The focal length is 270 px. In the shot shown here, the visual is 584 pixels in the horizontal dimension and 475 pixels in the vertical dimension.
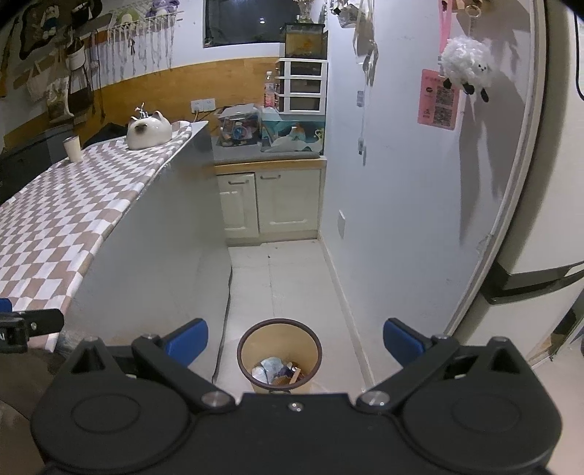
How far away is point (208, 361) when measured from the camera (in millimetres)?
845

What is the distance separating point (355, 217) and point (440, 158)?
55.1 centimetres

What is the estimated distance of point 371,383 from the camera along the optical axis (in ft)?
2.785

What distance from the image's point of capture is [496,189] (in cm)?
30.9

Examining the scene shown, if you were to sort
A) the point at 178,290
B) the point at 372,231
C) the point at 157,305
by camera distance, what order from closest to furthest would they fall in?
1. the point at 157,305
2. the point at 178,290
3. the point at 372,231

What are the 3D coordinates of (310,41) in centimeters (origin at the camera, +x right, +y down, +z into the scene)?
(5.5, -100.1, 99.4)

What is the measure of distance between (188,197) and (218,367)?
0.637 meters

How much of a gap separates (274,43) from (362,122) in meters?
1.175

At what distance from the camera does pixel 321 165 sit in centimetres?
134.3

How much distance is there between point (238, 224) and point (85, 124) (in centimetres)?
148.8

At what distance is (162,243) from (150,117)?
1.682ft

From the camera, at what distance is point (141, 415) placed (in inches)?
1.70

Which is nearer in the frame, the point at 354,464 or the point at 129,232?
the point at 354,464

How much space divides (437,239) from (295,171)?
99.3cm

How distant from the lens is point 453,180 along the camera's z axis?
0.410 metres

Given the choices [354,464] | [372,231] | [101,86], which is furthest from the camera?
[101,86]

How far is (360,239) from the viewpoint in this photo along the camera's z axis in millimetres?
943

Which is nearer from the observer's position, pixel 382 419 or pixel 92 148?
pixel 382 419

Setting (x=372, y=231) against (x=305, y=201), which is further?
(x=305, y=201)

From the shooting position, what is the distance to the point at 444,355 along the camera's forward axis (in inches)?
2.86

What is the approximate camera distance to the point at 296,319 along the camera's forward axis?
1.161 m

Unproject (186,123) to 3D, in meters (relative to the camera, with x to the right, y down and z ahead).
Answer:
(-0.418, -0.480, 0.861)

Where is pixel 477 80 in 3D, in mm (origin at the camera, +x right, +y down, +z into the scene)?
(235, -226, 243)
